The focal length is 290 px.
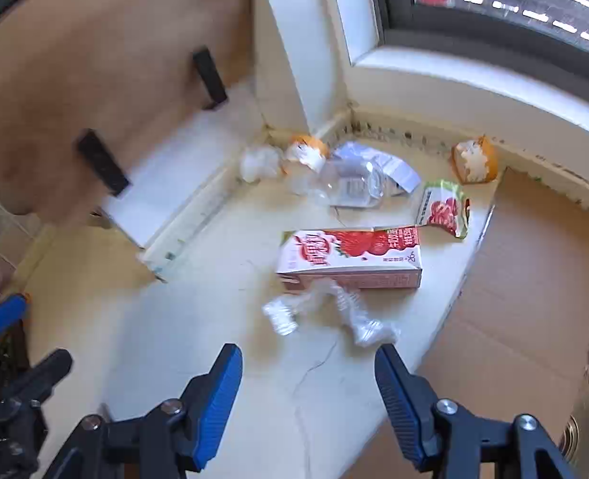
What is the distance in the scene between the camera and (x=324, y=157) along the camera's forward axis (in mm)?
361

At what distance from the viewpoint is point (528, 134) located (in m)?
0.261

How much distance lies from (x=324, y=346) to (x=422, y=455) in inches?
7.76

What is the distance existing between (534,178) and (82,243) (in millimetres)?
791

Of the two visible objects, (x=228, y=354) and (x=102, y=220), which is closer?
(x=228, y=354)

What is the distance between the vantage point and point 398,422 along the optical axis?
0.246 ft

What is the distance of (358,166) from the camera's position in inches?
13.19

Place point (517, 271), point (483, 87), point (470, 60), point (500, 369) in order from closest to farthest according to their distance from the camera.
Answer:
point (500, 369), point (517, 271), point (483, 87), point (470, 60)

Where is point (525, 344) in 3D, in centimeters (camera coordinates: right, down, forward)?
(20.2, 8.5, 18.3)

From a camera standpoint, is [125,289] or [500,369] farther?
[125,289]

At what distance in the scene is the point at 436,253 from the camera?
274mm

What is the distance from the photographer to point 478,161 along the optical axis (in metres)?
0.283

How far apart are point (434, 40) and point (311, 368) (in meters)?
0.488

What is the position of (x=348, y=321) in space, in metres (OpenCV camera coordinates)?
(0.048, 0.072, 0.248)

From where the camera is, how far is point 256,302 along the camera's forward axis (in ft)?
0.969

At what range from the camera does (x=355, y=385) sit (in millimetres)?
218

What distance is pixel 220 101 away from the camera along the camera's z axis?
301 mm

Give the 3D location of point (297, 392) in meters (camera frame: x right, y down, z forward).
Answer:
(0.002, 0.131, 0.227)

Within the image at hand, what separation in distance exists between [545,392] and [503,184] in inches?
9.69

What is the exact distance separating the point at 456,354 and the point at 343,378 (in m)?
0.100

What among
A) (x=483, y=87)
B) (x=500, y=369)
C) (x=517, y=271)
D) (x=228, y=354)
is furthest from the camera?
(x=483, y=87)

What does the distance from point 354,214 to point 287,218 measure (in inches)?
3.17

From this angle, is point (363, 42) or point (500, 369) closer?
point (500, 369)
